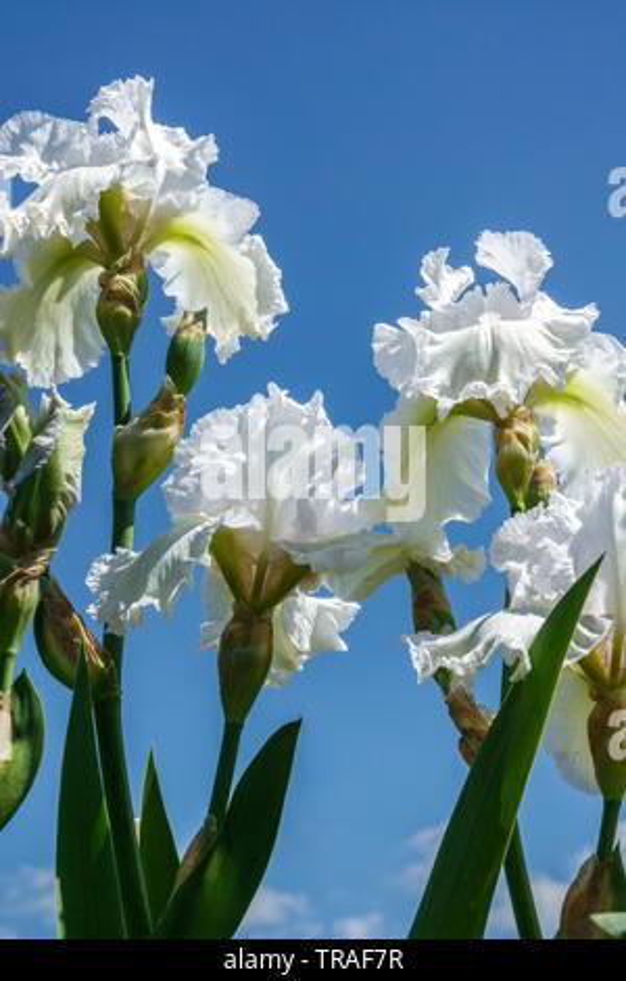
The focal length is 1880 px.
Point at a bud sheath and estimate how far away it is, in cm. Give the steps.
Pixel: (147, 443)
Edges: (117, 497), (174, 391)
Size in the image = sqrt((174 - 117)**2 + (497 - 391)**2) = 120 px
Actual size ~ 4.8 cm
Distance from the camera = focal length * actual size / size in the image = 1880 * 4.8 / 120 = 75.2 cm
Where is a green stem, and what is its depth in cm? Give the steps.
Pixel: (115, 727)
Edges: (115, 355), (132, 936)
Size in the image = sqrt((132 - 115)**2 + (936 - 355)**2) = 581 px
Actual size ~ 22.9 cm
Distance from the camera = focal length * actual size / size in the image = 1880 * 22.9 / 581 = 74.1 cm
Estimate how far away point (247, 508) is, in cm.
74.7
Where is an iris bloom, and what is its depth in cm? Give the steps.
Pixel: (247, 529)
Edges: (122, 633), (326, 416)
Size in the image = sqrt((326 - 122)**2 + (633 - 416)**2) = 298 px
Actual size ~ 11.9 cm
Distance from the camera = focal length * actual size / size in the image = 1880 * 11.9 / 298 = 75.1 cm
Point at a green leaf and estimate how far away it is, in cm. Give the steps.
Pixel: (497, 785)
Edges: (439, 936), (597, 564)
Size in the image = sqrt((597 - 439)**2 + (936 - 564)**2) = 404 px
Actual size ~ 14.8 cm
Distance from the camera = focal length * actual size / size in the image = 1880 * 14.8 / 404 = 68.9 cm
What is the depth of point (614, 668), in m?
0.729
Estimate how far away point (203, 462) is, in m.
0.745
